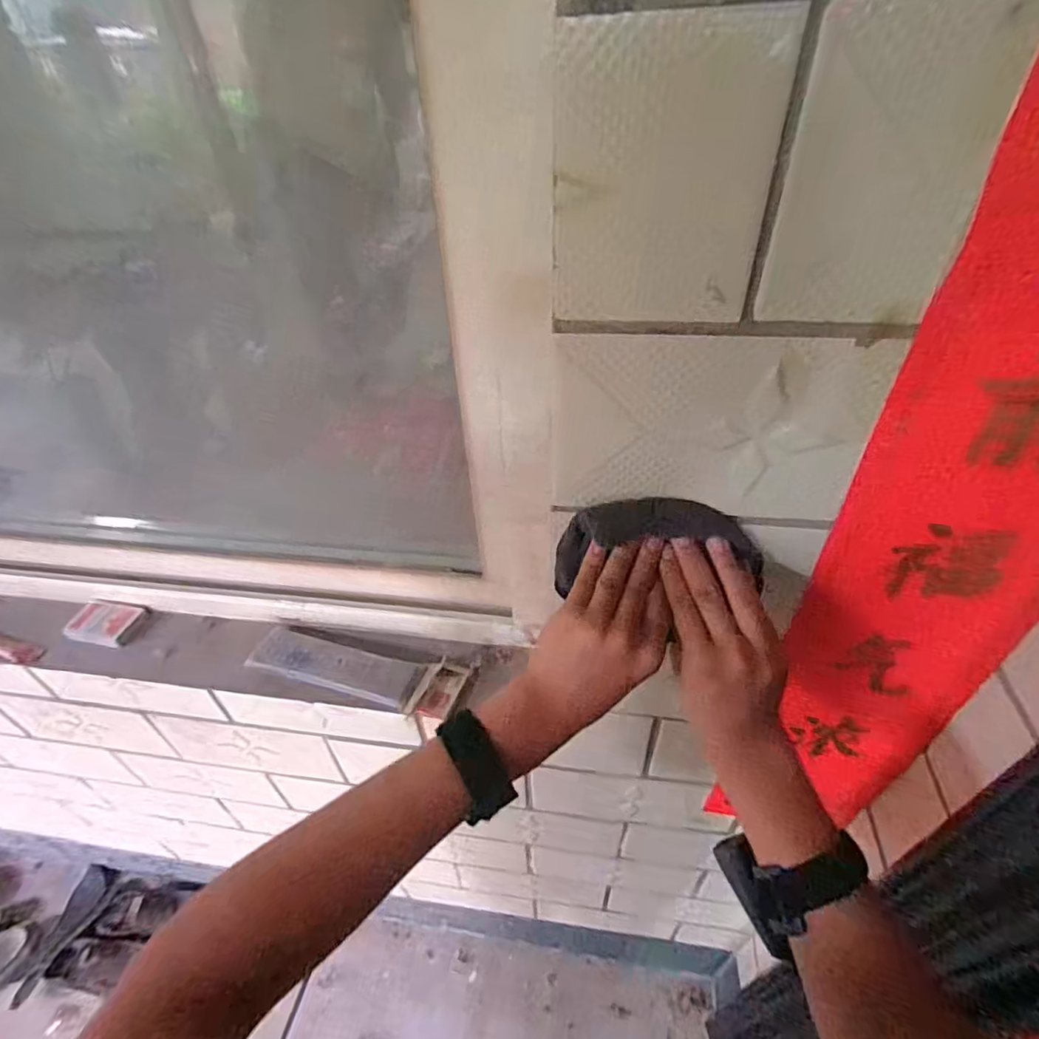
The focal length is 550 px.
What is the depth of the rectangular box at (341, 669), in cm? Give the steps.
Edge pixels: (255, 648), (425, 690)
Physical size ≈ 21.6 cm
Size in pixels = √((425 - 255)² + (690 - 648)²) = 175 px
Depth = focal length × physical size / size in pixels = 550 × 21.6 / 175 = 67.9 cm
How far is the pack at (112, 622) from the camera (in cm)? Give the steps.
Edge pixels: (62, 635), (150, 610)
Physical size ≈ 12.3 cm
Size in pixels = √((150 - 62)² + (635 - 610)²) = 91 px
Depth = focal length × physical size / size in pixels = 550 × 12.3 / 91 = 74.3 cm
